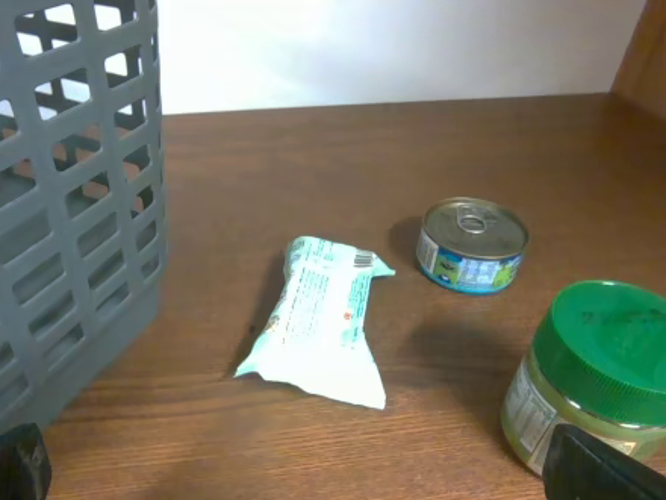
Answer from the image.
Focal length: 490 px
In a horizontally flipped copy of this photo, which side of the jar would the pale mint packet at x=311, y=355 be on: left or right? Right.
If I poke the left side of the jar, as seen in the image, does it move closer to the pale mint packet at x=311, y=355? No.
